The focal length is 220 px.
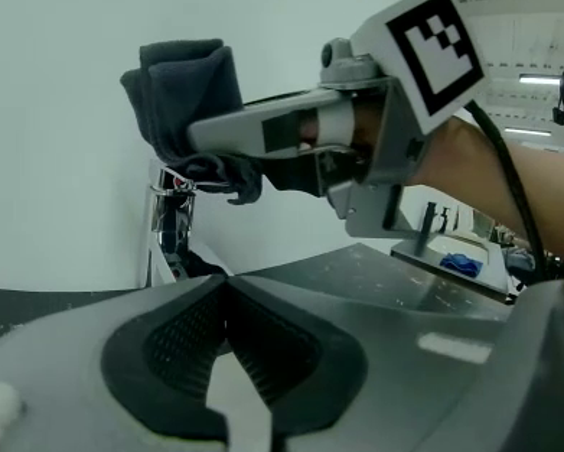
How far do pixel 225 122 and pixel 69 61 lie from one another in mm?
198

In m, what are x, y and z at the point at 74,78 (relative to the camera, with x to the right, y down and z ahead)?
(-0.200, -0.140, 0.117)

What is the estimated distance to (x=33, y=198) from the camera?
132mm

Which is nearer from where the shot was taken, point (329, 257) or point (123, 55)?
point (123, 55)

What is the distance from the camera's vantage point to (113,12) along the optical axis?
4.38 inches

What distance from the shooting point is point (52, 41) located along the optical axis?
0.08 m

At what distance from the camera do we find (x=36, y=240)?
14.7cm

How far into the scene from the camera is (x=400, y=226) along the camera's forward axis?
16.6cm

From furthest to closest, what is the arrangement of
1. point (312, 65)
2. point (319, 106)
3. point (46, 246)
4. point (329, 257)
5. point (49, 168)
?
point (329, 257) > point (312, 65) > point (46, 246) > point (49, 168) > point (319, 106)

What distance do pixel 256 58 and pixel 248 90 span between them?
5.2cm

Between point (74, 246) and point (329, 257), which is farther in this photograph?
point (329, 257)

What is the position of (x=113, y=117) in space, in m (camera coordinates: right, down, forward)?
(-0.174, -0.109, 0.163)

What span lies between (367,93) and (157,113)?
0.406 feet

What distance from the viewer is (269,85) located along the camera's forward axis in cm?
28.5

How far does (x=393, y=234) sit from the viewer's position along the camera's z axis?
166 millimetres

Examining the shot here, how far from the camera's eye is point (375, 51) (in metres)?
0.10

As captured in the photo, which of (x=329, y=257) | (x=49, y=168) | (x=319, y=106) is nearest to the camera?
(x=319, y=106)

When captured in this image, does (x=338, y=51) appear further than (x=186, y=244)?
No

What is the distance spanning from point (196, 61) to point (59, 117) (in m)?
0.17

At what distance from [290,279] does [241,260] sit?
3.32 inches

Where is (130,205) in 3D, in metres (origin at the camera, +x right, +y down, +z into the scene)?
(-0.173, -0.017, 0.212)

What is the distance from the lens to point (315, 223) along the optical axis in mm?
459

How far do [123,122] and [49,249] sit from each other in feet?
0.57
